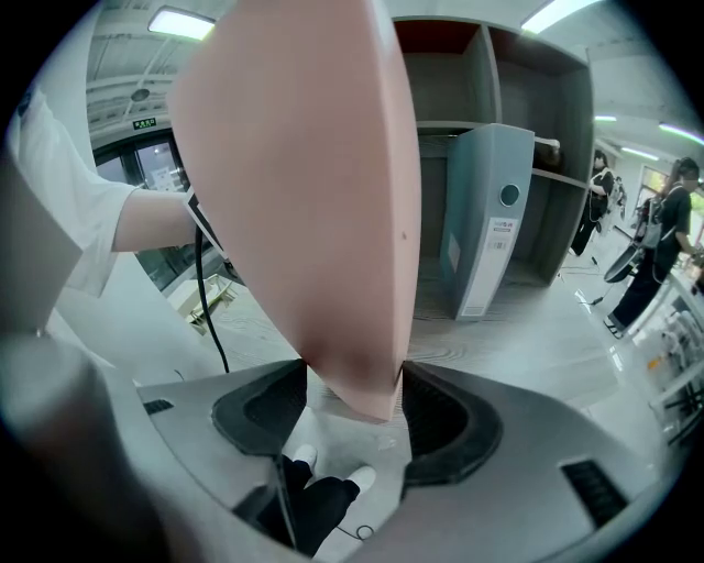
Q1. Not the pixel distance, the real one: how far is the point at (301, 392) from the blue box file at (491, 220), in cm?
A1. About 26.8 centimetres

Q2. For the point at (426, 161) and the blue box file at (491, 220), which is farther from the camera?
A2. The point at (426, 161)

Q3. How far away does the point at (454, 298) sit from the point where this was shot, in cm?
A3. About 30.9 centimetres

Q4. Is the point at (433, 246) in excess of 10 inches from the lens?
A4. Yes

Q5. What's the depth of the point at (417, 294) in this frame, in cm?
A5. About 37.2 centimetres

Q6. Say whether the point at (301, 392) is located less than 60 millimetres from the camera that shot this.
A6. No

